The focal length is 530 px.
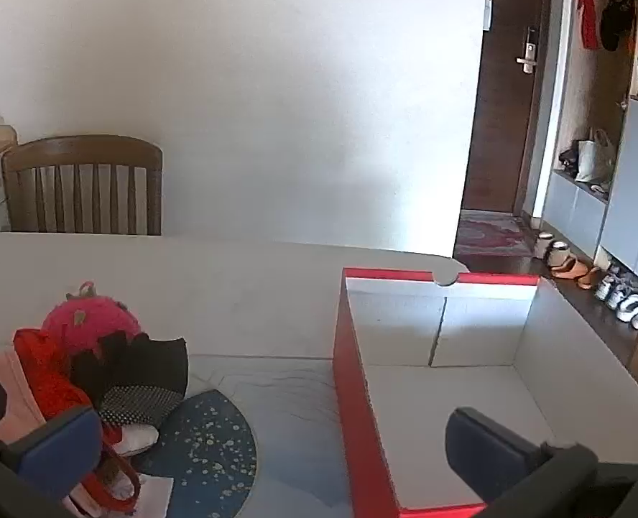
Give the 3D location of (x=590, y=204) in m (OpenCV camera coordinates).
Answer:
(1.477, -0.309, 2.644)

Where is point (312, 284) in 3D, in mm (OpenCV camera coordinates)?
(-9, 32, 689)

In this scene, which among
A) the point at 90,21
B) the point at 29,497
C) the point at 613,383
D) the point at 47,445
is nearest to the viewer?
the point at 29,497

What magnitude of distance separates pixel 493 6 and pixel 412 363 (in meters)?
2.946

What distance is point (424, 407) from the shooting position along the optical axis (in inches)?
18.77

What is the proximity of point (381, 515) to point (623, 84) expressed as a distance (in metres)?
3.026

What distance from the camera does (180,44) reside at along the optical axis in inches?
50.21

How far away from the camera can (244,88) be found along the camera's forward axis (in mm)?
1344

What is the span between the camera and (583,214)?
2.716 metres

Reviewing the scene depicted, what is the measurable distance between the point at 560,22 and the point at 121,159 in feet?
8.642

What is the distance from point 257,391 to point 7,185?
113.1 cm

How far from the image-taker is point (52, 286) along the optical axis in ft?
2.053

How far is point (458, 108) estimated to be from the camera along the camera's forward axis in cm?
142.5

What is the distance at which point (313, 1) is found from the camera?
1.268m

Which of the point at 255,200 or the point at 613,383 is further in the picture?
the point at 255,200

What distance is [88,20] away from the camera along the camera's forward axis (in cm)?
121.1
